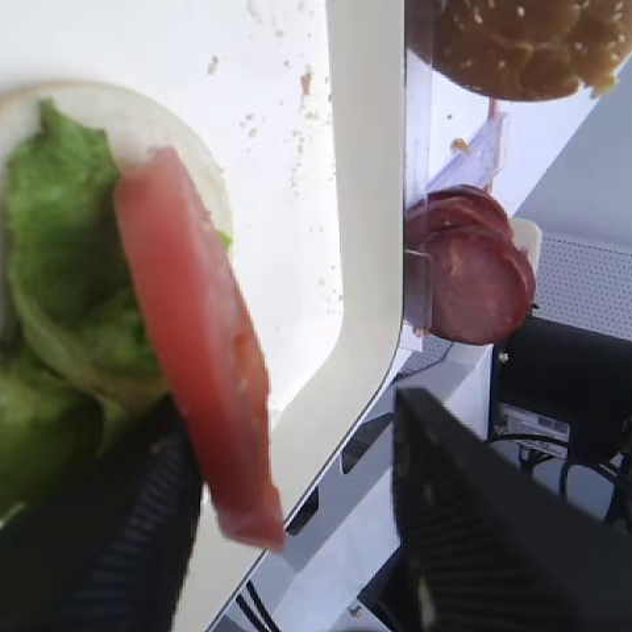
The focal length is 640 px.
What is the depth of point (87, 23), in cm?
13.5
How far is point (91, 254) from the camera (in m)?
0.123
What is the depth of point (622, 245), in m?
1.725
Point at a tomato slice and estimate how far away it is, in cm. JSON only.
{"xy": [198, 323], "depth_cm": 10.3}
